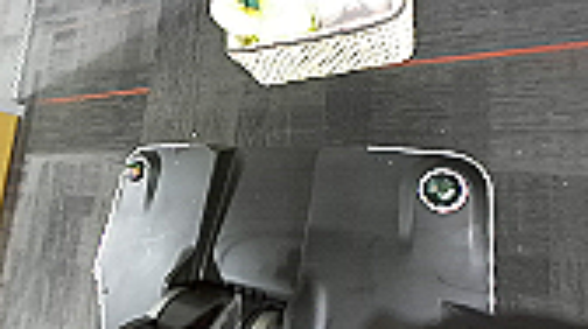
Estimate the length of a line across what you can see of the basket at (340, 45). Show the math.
Actual span ≈ 37.1 cm
Edges: (247, 68), (410, 29)
Apparent span = √((410 - 247)² + (68 - 29)²) = 168 px
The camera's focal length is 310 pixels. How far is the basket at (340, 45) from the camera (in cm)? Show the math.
Depth = focal length × actual span / apparent span = 310 × 37.1 / 168 = 68.5 cm
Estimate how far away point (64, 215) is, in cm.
111.8
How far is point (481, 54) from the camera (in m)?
0.639
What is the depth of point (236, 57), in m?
0.707
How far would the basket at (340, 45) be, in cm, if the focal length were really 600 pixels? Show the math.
Depth = focal length × actual span / apparent span = 600 × 37.1 / 168 = 132.5 cm
